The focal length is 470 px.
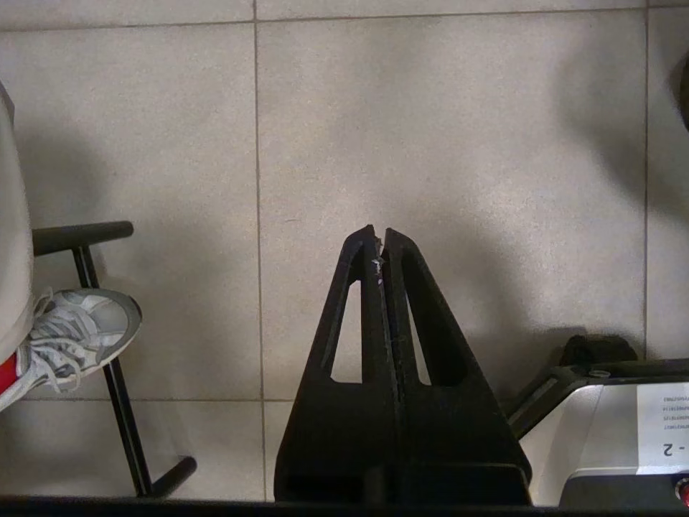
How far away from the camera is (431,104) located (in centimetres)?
70.5

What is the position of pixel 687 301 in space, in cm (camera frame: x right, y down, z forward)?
(51.9, 6.6, 70.6)

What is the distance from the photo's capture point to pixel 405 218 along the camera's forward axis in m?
0.715

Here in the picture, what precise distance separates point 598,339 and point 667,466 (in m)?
0.215

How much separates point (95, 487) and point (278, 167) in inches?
23.94

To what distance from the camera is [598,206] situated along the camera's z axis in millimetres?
704

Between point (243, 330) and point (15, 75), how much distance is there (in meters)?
0.531

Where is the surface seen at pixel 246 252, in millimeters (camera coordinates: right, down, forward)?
(-151, -10, 721)

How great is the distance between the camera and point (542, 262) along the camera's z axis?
2.333 feet

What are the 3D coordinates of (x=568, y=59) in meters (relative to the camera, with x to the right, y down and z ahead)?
(0.331, -0.294, 0.694)

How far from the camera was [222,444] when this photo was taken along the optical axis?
736 millimetres

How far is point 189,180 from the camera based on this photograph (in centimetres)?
71.7

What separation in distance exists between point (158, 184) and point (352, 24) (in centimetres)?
38.0

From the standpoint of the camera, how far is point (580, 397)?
18.60 inches

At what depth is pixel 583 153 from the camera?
2.298 feet

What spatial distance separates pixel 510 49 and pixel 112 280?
702 mm

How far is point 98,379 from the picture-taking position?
0.742 metres

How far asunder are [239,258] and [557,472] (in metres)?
0.503
